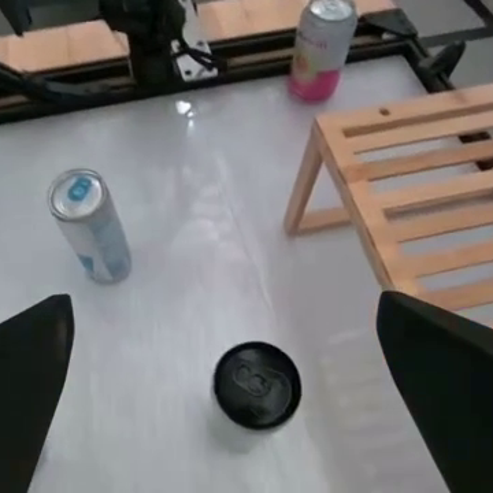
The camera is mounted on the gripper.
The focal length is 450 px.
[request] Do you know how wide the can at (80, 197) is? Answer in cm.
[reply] 4.8 centimeters
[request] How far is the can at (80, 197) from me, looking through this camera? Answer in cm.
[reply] 37.6 centimeters
